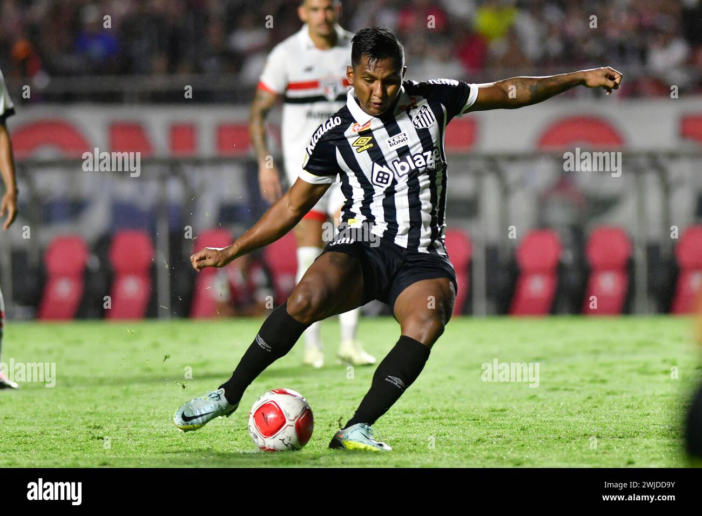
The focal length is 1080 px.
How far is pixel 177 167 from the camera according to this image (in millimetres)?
13148

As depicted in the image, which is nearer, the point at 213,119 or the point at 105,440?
the point at 105,440

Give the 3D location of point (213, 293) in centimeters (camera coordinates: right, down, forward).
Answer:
(-164, 43, 1282)

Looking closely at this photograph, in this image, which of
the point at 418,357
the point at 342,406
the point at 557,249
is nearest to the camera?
the point at 418,357

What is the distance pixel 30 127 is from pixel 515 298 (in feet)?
22.0

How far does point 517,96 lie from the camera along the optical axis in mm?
5590

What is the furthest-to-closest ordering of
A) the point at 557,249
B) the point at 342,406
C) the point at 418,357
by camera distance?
the point at 557,249 → the point at 342,406 → the point at 418,357

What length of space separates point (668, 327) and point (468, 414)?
226 inches

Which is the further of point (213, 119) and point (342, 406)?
point (213, 119)

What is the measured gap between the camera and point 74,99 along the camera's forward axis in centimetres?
1427

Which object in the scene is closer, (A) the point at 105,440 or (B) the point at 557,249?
(A) the point at 105,440

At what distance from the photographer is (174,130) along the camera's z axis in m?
14.3

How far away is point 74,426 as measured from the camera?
5.91 meters

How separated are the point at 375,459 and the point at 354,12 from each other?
12458 millimetres

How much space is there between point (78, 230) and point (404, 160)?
8468mm

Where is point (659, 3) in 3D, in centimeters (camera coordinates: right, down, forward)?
(458, -378, 1606)

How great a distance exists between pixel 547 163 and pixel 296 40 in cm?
552

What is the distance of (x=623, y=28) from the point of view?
15.7m

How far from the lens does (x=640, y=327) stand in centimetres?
1128

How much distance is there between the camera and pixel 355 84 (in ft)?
17.3

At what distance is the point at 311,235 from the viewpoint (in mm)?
8625

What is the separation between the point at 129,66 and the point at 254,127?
8031 mm

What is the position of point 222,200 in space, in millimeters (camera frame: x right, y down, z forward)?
(-1558, -699, 13133)
